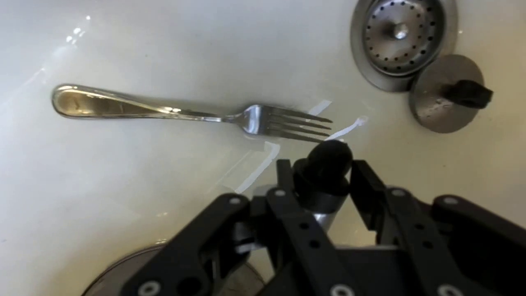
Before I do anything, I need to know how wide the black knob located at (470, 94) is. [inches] 0.9 inches
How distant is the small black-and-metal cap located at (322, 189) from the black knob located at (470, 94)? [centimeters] ~18.5 centimeters
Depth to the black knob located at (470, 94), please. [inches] I'd estimate 10.1 inches.
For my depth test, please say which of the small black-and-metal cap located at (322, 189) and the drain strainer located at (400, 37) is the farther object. The drain strainer lies farther out.
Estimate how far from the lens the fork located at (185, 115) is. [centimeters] The camera is 24.4 centimeters from the fork located at (185, 115).
